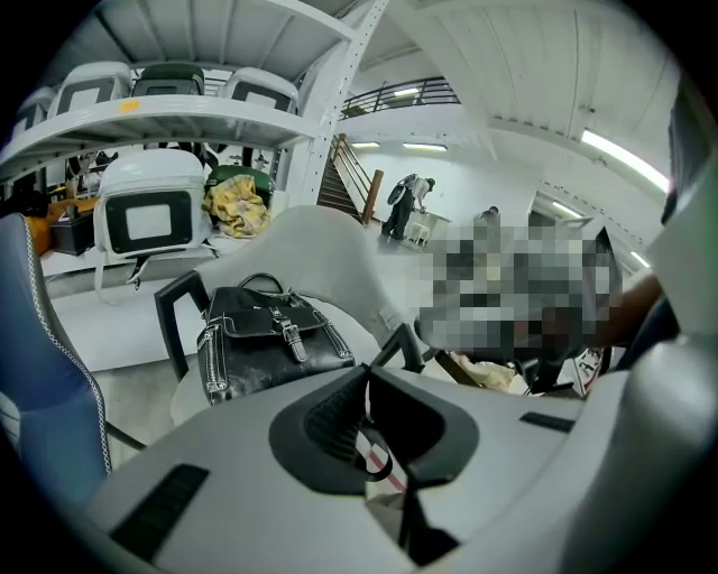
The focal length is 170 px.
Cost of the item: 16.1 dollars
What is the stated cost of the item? The stated cost of the item is 16.1 dollars.
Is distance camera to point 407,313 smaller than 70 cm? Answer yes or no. yes
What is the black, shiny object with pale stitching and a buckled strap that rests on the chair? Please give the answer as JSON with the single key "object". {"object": "bag"}
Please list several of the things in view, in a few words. Chairs, shelves, bags, staircase, ceiling lights, people
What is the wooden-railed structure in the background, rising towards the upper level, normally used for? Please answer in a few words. Walking between floors
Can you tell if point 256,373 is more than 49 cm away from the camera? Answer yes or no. no
